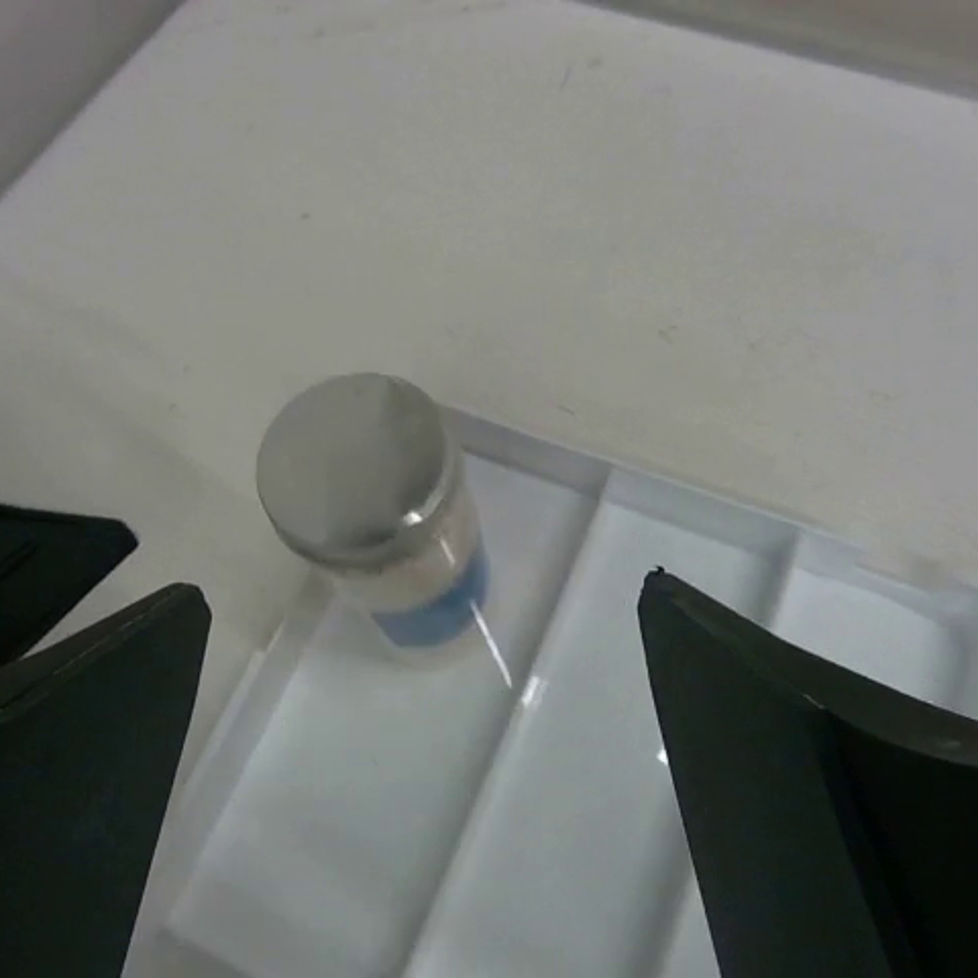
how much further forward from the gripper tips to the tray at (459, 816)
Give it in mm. 30 millimeters.
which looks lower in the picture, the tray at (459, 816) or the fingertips The tray at (459, 816).
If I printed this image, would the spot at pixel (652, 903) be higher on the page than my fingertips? No.
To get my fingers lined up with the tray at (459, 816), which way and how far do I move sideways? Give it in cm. Right: 1.0 centimeters.
